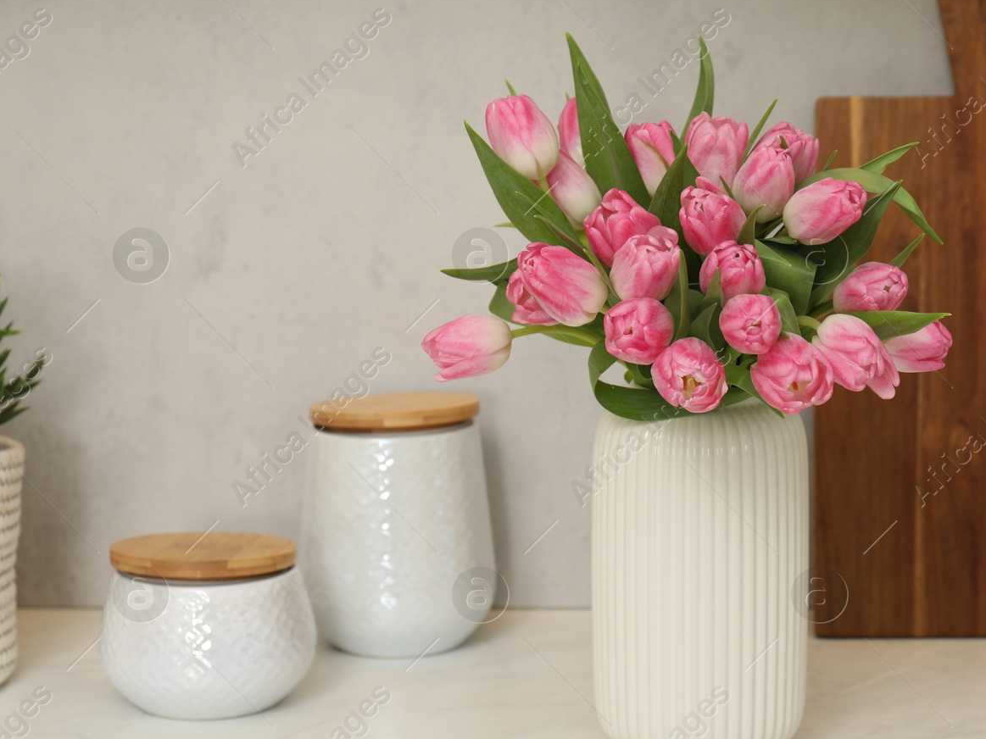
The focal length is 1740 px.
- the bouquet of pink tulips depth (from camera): 1.02 metres
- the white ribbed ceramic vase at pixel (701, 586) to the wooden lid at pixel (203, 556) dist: 0.33 metres
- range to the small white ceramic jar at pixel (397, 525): 1.22 metres
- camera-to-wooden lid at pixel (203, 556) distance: 1.12 metres
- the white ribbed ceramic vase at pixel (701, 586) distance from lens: 1.03 metres
